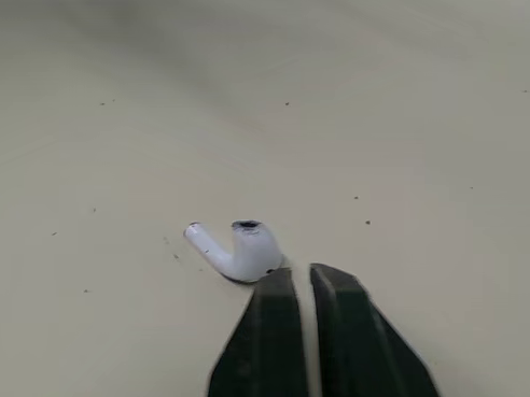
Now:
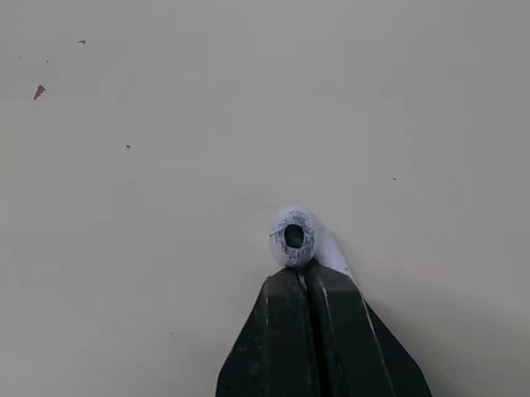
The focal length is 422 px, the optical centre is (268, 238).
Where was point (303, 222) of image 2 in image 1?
moved
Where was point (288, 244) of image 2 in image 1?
moved
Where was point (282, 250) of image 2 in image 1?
moved
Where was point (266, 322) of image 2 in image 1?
on the gripper
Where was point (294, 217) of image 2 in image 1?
moved
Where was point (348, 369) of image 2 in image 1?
on the gripper
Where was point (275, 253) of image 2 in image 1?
moved
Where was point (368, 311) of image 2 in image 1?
on the gripper
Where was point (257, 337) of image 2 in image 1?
on the gripper
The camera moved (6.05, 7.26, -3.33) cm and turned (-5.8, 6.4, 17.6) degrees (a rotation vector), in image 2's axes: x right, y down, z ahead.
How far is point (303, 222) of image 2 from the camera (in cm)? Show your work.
In image 1: it moved, so can't triangulate
Depth ~ 10.1 cm
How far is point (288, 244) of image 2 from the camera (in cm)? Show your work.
In image 1: it moved, so can't triangulate
Depth ~ 9.8 cm
